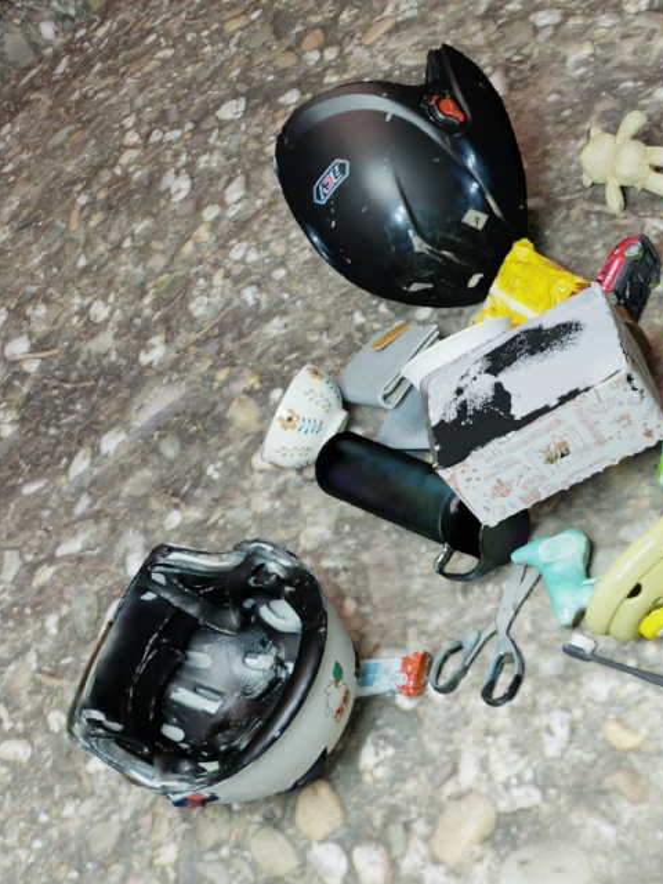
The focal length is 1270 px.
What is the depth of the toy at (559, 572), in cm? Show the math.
Edge pixels: (515, 550), (573, 627)
Real size parallel to the image plane: about 7.9 cm
Apparent size = sqrt((573 - 515)^2 + (627 - 550)^2) = 96 px
Depth = focal length * real size / apparent size = 1270 * 7.9 / 96 = 104.5 cm
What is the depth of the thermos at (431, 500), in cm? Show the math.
Edge pixels: (314, 460), (511, 559)
Real size parallel to the image plane: about 20.3 cm
Apparent size = sqrt((511 - 314)^2 + (559 - 460)^2) = 220 px
Depth = focal length * real size / apparent size = 1270 * 20.3 / 220 = 117.2 cm
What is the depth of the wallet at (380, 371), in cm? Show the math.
Edge pixels: (425, 324), (359, 405)
Real size parallel to the image plane: about 10.9 cm
Apparent size = sqrt((425 - 359)^2 + (405 - 324)^2) = 104 px
Depth = focal length * real size / apparent size = 1270 * 10.9 / 104 = 133.1 cm
